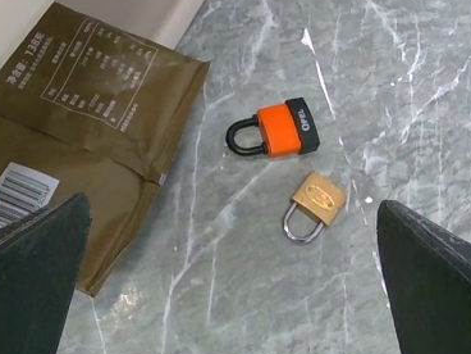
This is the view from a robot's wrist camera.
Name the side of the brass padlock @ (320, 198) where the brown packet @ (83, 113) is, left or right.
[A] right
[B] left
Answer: [B] left
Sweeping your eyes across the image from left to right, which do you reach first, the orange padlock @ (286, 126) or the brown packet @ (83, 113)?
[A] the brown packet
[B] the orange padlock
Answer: [A] the brown packet
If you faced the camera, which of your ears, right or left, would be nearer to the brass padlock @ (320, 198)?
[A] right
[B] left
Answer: [B] left
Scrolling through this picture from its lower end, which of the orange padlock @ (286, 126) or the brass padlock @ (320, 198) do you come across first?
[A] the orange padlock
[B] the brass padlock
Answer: [B] the brass padlock
